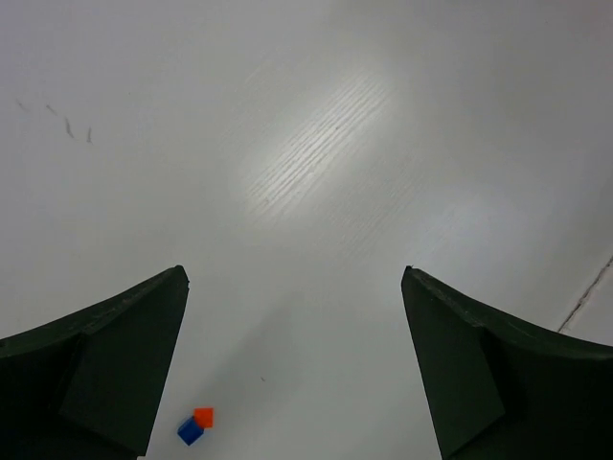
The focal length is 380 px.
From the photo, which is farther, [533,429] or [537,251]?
[537,251]

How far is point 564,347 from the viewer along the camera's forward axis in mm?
69

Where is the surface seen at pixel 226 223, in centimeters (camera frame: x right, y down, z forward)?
(-7.5, -0.6, 33.6)

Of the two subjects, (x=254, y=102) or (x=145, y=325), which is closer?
(x=145, y=325)

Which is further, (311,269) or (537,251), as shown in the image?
(537,251)

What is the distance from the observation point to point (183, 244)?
32.9 centimetres

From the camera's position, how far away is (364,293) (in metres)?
0.36

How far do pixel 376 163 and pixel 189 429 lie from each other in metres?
0.29

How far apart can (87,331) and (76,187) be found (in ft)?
0.91

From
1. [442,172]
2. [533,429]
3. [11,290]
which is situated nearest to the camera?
[533,429]

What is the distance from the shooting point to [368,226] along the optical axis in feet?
1.18

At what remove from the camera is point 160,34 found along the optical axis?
0.33 m

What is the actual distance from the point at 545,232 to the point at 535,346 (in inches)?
15.24

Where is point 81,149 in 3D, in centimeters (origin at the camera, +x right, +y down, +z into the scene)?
(-19.4, -6.9, 31.6)

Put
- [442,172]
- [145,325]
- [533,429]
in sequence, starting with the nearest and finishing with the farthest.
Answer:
1. [533,429]
2. [145,325]
3. [442,172]

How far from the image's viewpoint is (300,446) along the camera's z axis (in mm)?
342

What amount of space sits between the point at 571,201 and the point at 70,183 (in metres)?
0.49

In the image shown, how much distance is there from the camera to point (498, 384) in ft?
0.25

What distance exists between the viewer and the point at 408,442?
0.36 m

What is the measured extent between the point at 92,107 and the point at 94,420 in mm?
309

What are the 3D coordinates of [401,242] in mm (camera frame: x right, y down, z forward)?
(89, 12, 366)

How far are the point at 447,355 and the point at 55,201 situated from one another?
33.2cm

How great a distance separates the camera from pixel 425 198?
1.222 feet
